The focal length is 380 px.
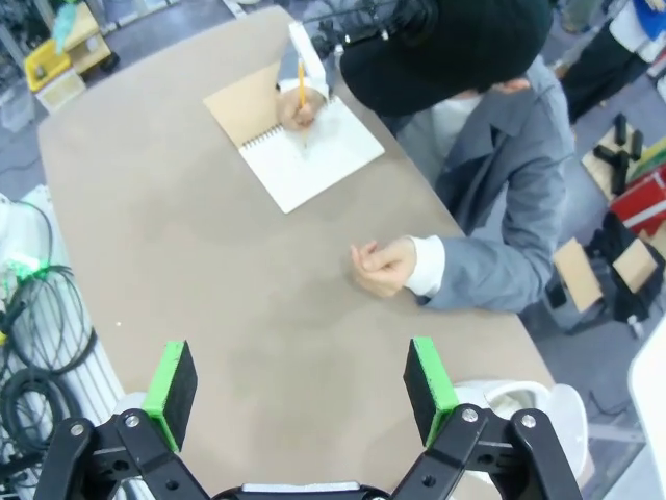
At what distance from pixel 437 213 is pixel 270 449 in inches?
17.94

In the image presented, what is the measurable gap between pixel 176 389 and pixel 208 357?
1.445 ft

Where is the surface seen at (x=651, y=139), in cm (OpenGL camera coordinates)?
(235.0, 88.2, -197.3)

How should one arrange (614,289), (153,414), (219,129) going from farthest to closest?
1. (614,289)
2. (219,129)
3. (153,414)

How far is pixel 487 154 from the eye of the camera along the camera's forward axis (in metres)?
0.594

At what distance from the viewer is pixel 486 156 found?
1.965 feet

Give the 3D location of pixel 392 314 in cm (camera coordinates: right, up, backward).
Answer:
(8.8, -8.4, -56.1)

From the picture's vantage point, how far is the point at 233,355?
522 millimetres

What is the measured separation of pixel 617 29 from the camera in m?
1.013

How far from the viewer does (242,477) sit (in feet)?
1.560

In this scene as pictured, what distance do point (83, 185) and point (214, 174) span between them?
0.252 meters

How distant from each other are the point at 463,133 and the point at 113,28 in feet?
7.314

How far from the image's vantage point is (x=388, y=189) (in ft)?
2.022

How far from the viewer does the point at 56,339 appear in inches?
24.31

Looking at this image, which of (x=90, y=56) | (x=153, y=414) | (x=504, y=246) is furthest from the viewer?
(x=90, y=56)

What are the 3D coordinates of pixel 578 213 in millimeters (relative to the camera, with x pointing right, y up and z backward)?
(1292, 240, -1707)

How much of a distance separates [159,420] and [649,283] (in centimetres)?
161.0

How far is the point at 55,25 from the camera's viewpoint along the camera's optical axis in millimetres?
1276

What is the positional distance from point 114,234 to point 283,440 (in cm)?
41.7

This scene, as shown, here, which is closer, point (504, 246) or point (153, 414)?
point (153, 414)

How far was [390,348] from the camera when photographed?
0.548m

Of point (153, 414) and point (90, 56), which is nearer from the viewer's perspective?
point (153, 414)

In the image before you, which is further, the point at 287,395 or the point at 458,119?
the point at 458,119
